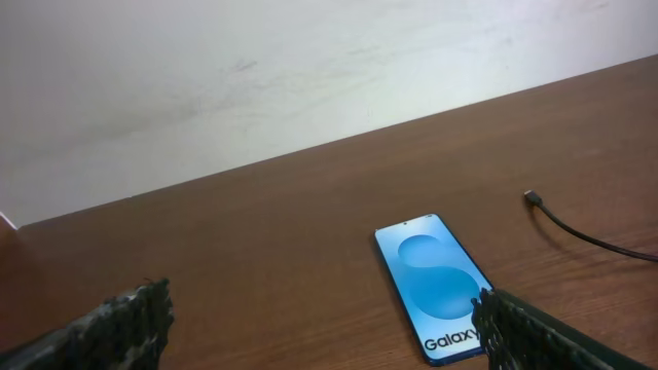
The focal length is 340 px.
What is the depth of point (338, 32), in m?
0.55
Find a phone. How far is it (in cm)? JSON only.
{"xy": [439, 279], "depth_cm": 29.9}
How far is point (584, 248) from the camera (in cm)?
29.4
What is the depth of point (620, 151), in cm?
39.8
